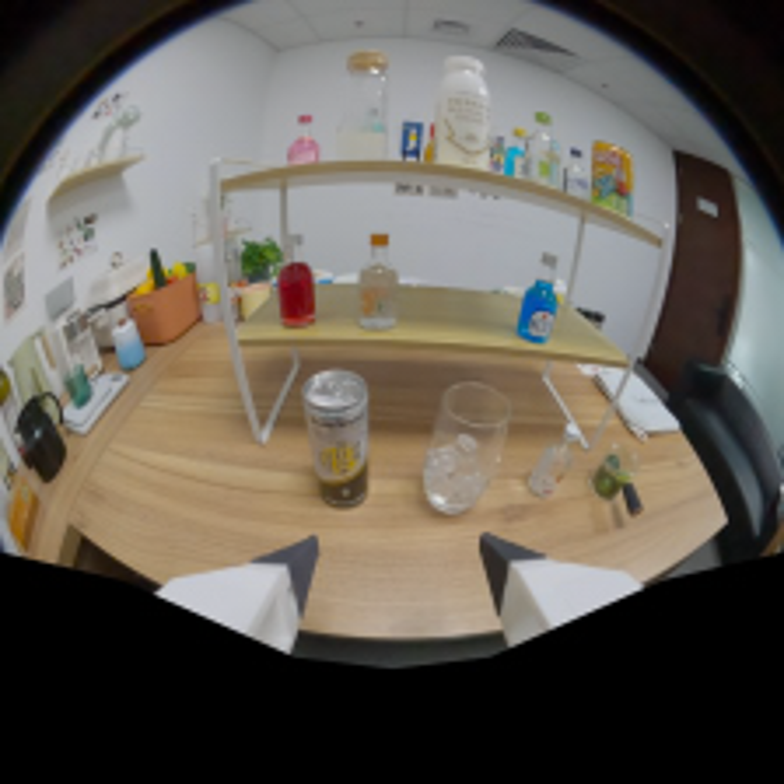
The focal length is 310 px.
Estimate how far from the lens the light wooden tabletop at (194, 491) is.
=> Approx. 308 mm
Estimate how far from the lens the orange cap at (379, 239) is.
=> Approx. 264 mm
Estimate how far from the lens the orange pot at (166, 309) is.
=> Approx. 569 mm
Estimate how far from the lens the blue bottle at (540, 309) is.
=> Approx. 286 mm
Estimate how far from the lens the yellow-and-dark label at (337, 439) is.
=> Approx. 250 mm
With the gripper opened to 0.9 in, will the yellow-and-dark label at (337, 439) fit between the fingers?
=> No
